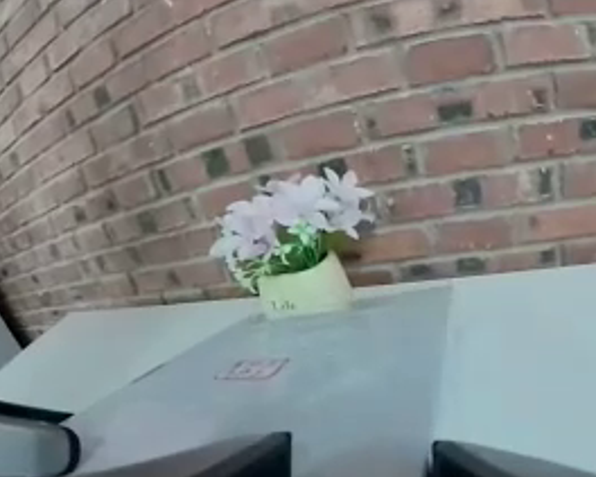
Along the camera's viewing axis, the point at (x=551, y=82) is 0.320 meters out.
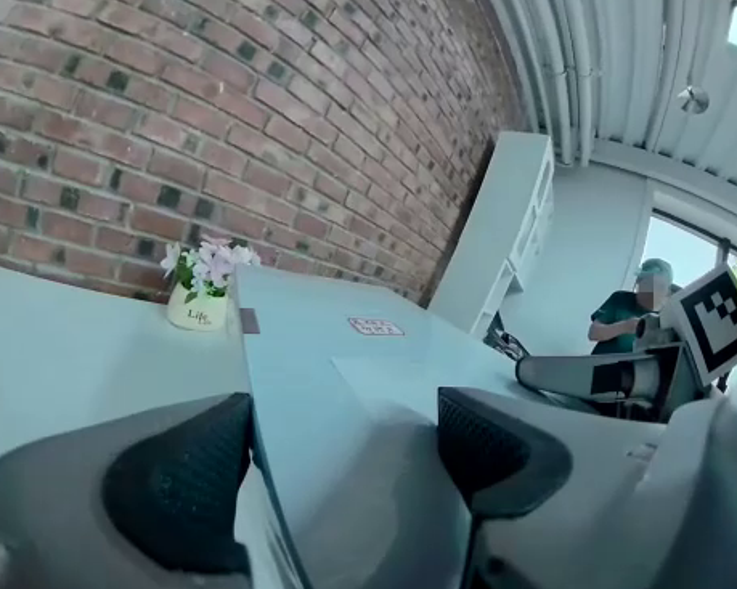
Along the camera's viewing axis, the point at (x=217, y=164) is 0.396 meters out.
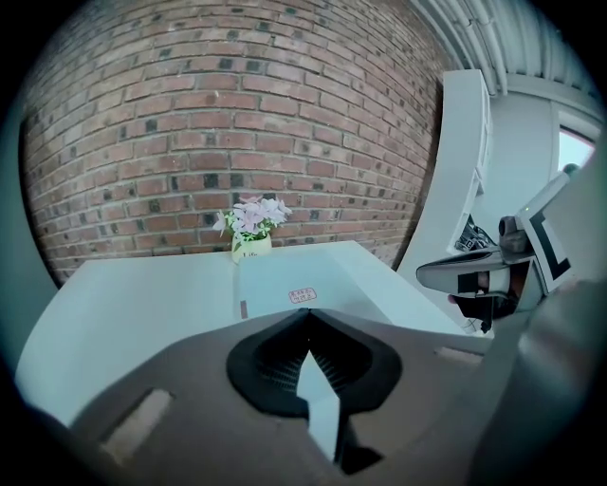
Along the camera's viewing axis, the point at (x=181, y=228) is 0.367 meters out.
